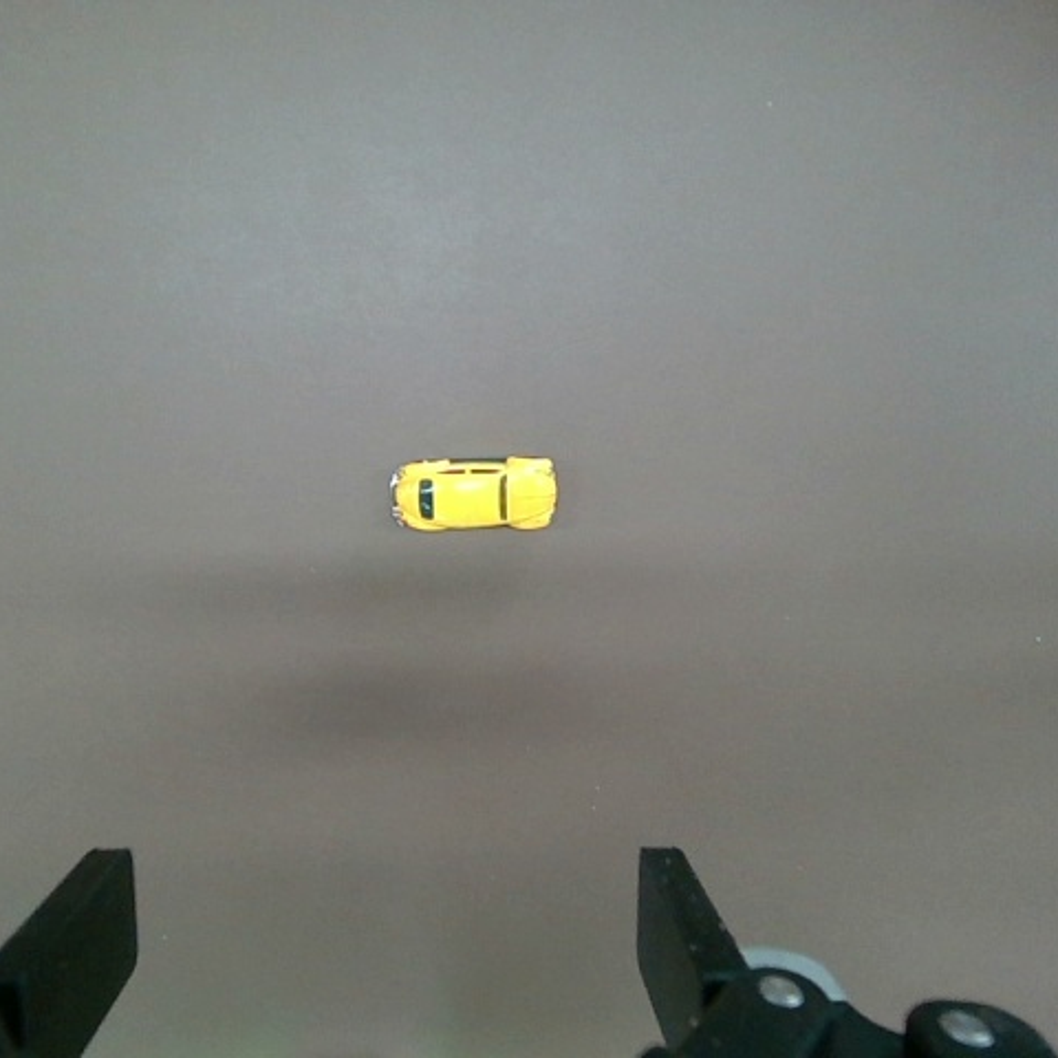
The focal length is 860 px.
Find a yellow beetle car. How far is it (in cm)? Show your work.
Position in the image: (508, 490)
Edges: (393, 493), (556, 493)
Size in pixels = 556 − 393 = 163 px
Actual size ≈ 10.7 cm
Distance from the camera = focal length × actual size ÷ size in pixels = 860 × 10.7 ÷ 163 = 56.5 cm
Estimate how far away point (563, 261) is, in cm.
55.4
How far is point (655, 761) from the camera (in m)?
0.623
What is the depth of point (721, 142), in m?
0.542
